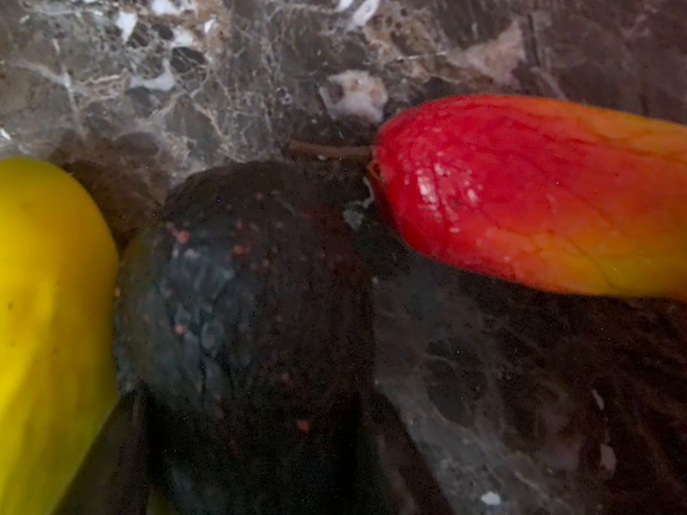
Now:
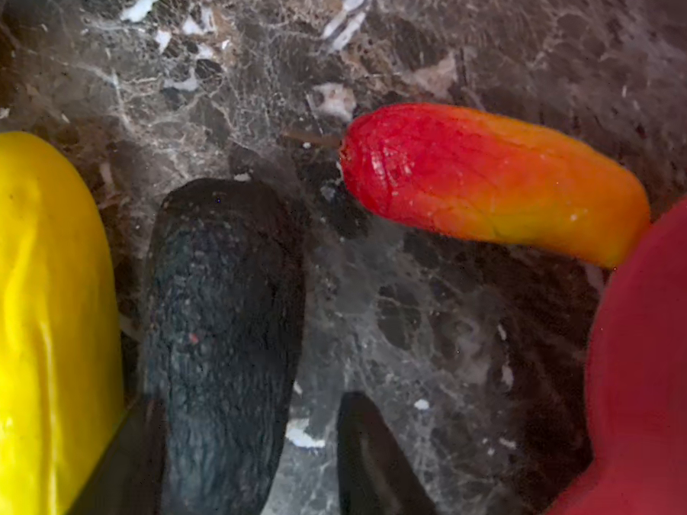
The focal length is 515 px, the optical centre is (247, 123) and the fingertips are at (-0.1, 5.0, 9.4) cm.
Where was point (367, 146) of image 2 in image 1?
[410, 161]
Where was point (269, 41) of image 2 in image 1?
[267, 19]
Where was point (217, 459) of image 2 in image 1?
out of view
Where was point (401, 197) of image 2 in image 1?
[464, 235]
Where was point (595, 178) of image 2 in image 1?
out of view
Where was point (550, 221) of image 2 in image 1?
out of view
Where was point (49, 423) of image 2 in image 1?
out of view
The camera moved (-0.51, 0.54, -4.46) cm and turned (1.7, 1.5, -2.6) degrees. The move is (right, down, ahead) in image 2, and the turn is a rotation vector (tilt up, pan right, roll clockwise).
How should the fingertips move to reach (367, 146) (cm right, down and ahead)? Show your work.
Match in image 1: (410, 161)
Lens distortion: small
Corrected for the turn = (410, 161) rotated by (-1.7, -1.5, 2.6) degrees = (394, 183)
Disparity in y = 183 − 146 = 37 px
Pixels from centre = 183 − 123 = 60 px
Depth = (focal length × move down − pixels from centre × move ahead) / disparity = (515 × 0.54 − 60 × (-4.46)) / 37 = (278.1 − (-267.6)) / 37 = 545.7 / 37 = 14.7 cm
Right of the camera = (x − centre x) × depth / focal length = (367 − 247) × 14.7 / 515 = 3.4 cm
Down from the camera = (y − centre y) × depth / focal length = (146 − 123) × 14.7 / 515 = 0.7 cm
From the fingertips = (right, down, depth) − fingertips = (3.4, 0.7, 14.7) − (-0.1, 5.0, 9.4) = (3.5, -4.3, 5.3) cm
Between the fingers? no
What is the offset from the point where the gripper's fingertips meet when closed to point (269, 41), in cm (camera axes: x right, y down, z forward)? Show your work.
Match in image 1: (267, 19)
Lens distortion: small, but non-square pixels can throw off triangulation
Depth ≈ 18.0 cm
Right of the camera ≈ 0.8 cm
Down from the camera ≈ -2.7 cm
From the fingertips = (right, down, depth) − fingertips = (0.8, -2.7, 18.0) − (-0.1, 5.0, 9.4) = (0.9, -7.7, 8.6) cm
Between the fingers? no
